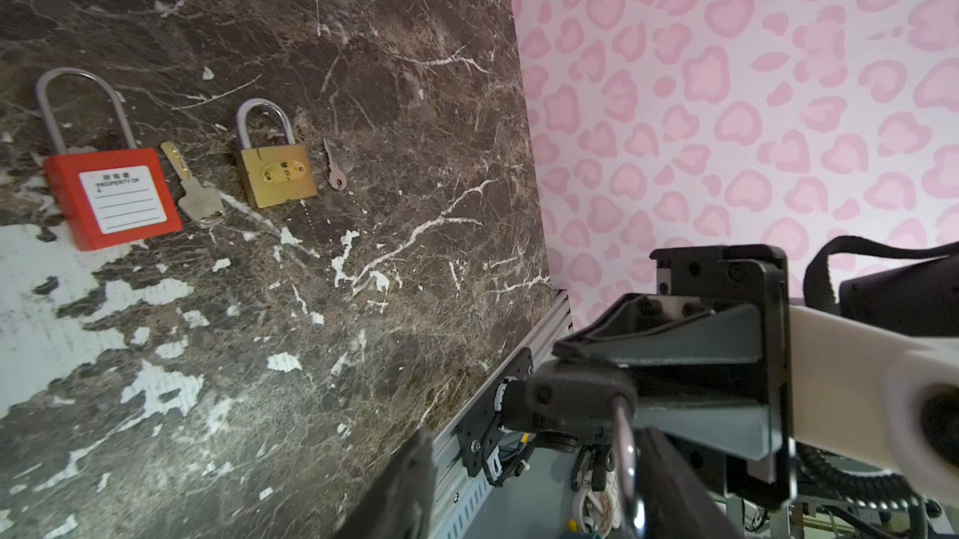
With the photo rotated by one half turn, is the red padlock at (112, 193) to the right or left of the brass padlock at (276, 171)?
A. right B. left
A.
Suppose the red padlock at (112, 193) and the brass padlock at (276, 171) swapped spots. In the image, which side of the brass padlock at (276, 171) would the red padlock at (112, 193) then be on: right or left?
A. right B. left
A.
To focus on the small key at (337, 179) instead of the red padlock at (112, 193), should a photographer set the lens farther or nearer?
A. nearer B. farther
B.
